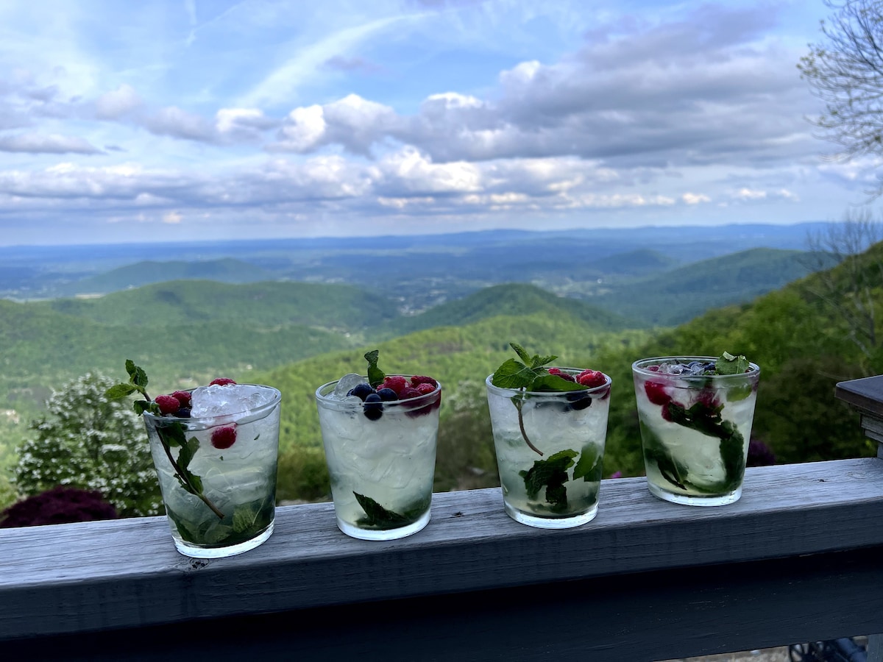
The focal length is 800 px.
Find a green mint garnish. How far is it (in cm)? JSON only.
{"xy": [164, 432], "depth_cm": 49.3}
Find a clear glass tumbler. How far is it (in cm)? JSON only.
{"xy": [218, 474], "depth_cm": 50.2}
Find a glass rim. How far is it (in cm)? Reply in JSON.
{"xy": [225, 414], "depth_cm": 50.0}
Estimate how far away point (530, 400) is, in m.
0.519
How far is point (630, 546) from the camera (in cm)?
52.8
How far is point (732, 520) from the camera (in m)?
0.538
